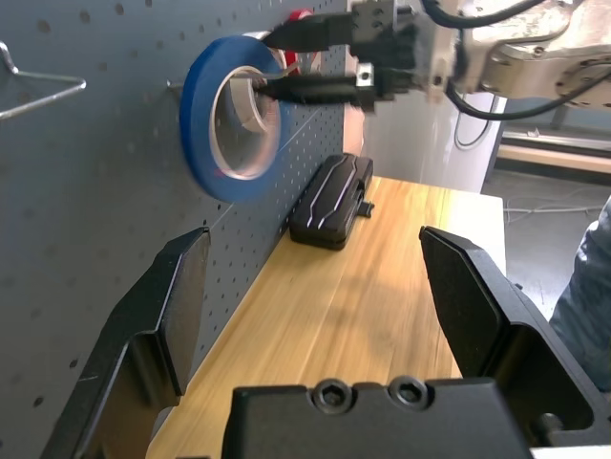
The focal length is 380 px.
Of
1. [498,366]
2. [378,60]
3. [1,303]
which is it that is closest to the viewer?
[498,366]

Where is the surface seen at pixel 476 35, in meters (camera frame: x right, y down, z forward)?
(0.112, -0.129, 0.245)

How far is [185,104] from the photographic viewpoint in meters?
0.232

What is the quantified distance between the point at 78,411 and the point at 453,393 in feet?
0.206

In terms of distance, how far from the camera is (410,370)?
380 millimetres

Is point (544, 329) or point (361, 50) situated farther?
point (361, 50)

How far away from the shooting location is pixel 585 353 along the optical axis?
3.489 ft

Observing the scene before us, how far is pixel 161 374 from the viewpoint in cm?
8.6

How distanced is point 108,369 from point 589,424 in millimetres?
87

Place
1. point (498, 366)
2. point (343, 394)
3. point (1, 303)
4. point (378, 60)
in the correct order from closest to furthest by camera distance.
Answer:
point (343, 394), point (498, 366), point (1, 303), point (378, 60)

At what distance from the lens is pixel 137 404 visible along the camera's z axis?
3.07 inches

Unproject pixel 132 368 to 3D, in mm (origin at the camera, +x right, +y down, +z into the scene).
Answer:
(-35, 28, 76)

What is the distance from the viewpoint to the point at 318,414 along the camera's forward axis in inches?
2.32

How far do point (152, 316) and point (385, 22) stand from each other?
25.7 cm

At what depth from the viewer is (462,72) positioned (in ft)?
0.847

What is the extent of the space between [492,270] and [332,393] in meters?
0.058

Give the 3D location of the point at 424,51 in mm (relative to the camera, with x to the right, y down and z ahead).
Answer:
(79, -120, 249)

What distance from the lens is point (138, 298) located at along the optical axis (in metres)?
0.086

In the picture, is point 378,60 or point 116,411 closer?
point 116,411

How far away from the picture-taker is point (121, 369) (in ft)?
0.235

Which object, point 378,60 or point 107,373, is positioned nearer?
point 107,373

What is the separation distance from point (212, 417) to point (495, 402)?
340 mm
